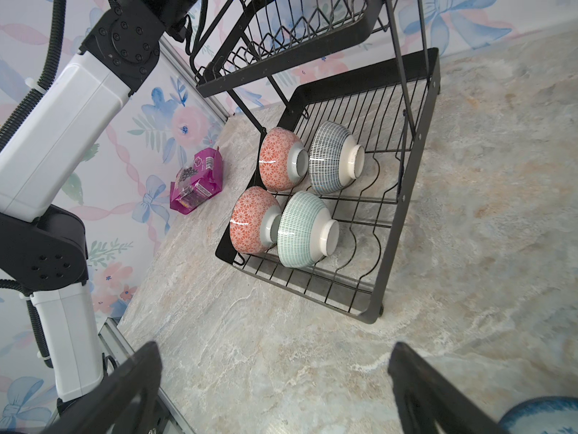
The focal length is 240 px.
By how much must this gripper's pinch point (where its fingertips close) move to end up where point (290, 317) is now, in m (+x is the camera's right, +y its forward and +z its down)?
(0.005, 0.295, 0.100)

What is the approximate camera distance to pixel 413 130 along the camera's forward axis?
33.8 cm

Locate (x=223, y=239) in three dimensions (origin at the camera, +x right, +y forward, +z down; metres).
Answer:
(-0.127, 0.458, 0.041)

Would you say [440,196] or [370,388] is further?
[440,196]

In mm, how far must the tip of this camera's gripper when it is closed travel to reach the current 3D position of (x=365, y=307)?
270

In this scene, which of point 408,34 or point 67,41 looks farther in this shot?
point 67,41

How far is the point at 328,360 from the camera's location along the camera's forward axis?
333 millimetres

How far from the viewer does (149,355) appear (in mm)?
77

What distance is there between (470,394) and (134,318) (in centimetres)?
68.8

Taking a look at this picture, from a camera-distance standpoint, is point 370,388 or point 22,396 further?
point 22,396

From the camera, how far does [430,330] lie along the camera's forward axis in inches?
11.58

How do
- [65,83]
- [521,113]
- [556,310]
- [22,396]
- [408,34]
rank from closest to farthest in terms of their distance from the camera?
[65,83], [556,310], [521,113], [408,34], [22,396]

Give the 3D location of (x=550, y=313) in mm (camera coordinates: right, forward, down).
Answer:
(259, 254, 89)

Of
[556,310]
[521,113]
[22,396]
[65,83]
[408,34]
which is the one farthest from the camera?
[22,396]

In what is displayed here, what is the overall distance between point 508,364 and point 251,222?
0.335m

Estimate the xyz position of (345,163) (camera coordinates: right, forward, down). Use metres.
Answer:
(0.083, 0.372, -0.076)

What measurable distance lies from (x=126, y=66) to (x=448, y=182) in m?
0.434

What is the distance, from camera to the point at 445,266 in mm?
316

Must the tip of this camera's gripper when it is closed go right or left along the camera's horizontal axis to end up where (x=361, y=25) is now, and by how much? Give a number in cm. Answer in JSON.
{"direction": "right", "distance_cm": 6.6}

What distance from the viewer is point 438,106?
435 mm

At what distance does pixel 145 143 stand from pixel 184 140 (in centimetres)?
13.1

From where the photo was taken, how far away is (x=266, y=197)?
407 mm

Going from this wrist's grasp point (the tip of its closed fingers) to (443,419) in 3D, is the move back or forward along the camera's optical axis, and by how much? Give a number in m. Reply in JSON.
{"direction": "back", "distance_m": 0.021}

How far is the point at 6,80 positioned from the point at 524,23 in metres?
0.976

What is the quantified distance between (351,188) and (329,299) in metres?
0.183

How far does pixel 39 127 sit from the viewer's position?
23.2 cm

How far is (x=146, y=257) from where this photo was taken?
74.3 cm
